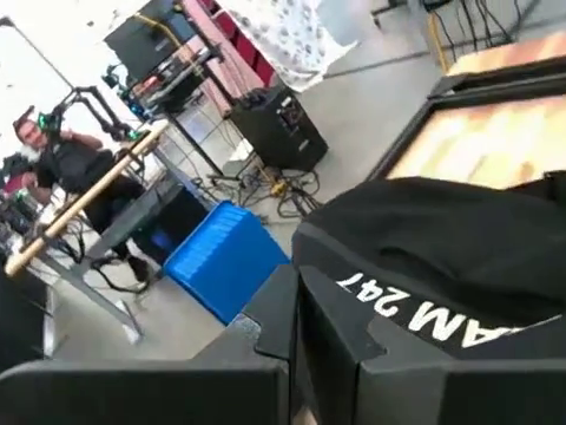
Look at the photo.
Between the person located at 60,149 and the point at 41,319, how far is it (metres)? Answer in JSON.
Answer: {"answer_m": 1.94}
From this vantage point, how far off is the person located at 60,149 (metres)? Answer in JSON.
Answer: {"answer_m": 2.52}
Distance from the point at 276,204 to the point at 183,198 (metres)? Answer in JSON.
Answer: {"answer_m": 0.64}
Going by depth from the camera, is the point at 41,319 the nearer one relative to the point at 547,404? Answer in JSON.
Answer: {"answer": false}
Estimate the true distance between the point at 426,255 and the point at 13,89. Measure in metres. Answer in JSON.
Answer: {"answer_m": 3.98}
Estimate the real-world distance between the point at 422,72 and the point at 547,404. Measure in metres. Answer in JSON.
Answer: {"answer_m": 3.09}
